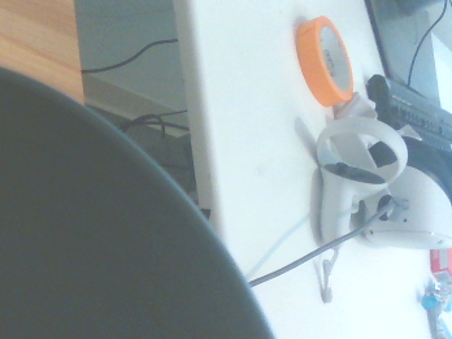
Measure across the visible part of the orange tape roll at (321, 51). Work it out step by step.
Real size ≈ 10.0 cm
Edges: (311, 21), (338, 102)
Apparent size = √((338 − 311)² + (102 − 21)²) = 85 px
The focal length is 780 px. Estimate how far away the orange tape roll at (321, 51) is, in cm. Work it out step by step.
Depth = focal length × real size / apparent size = 780 × 10.0 / 85 = 91.8 cm
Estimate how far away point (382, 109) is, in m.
1.102
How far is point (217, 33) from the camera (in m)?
0.748
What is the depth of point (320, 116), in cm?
92.4
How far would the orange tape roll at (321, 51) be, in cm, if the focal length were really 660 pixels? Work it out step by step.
Depth = focal length × real size / apparent size = 660 × 10.0 / 85 = 77.6 cm
